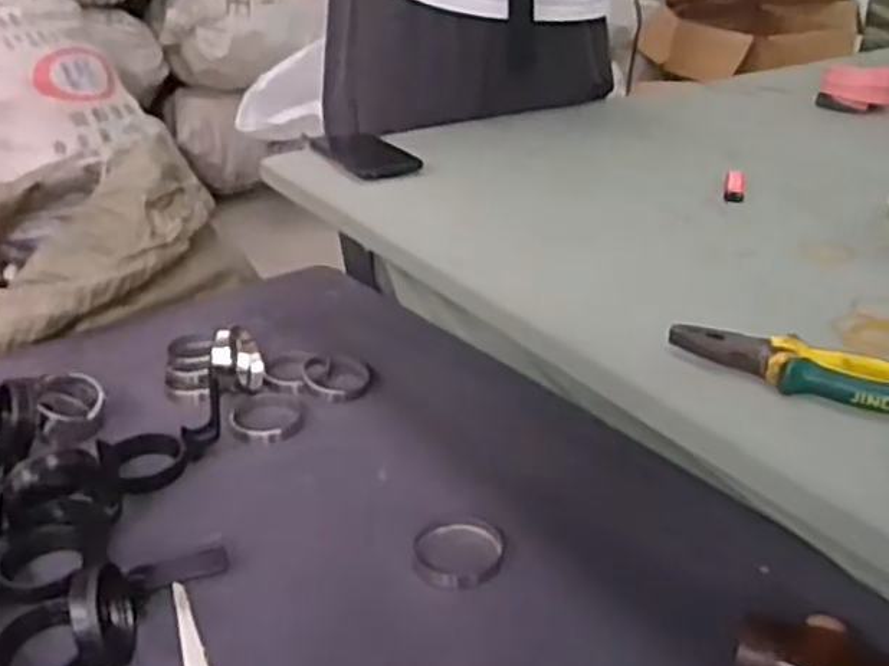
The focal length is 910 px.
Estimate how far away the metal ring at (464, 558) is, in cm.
73.8
